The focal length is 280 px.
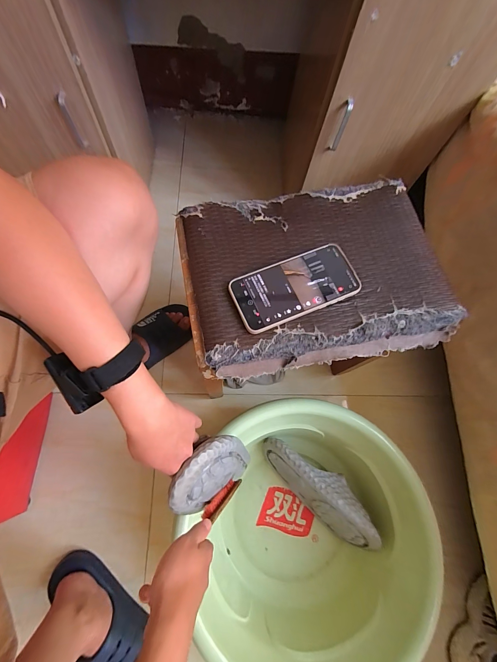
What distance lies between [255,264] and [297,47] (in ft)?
3.476

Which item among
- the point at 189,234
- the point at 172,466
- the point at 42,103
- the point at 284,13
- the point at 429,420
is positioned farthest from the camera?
the point at 284,13

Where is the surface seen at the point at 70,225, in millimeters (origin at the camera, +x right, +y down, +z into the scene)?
(-184, -109, 278)

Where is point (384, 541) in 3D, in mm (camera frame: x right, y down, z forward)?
(281, 438, 580)

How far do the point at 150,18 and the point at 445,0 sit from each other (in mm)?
920

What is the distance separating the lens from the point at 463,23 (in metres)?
0.487

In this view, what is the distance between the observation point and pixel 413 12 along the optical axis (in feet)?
1.539

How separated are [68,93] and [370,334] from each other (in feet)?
2.320

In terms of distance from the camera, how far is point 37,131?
1.931 feet

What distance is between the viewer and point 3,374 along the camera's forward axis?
12.75 inches

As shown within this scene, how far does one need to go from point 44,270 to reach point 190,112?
1.262 metres

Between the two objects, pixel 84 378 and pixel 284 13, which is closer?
pixel 84 378

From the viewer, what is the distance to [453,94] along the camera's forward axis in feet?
1.894

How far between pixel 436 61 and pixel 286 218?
1.446 feet

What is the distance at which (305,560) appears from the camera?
2.028 feet

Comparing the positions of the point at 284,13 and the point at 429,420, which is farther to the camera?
the point at 284,13

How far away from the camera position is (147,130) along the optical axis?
88.1 centimetres

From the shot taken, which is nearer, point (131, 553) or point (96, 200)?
point (96, 200)

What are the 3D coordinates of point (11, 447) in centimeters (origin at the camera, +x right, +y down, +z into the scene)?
(-48.3, 23.7, 53.4)

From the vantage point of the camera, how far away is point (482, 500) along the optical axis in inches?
23.46

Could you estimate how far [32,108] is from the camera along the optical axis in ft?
1.809

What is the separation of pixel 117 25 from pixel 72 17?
0.978 feet

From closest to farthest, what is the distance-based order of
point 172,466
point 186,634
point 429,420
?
point 186,634, point 172,466, point 429,420
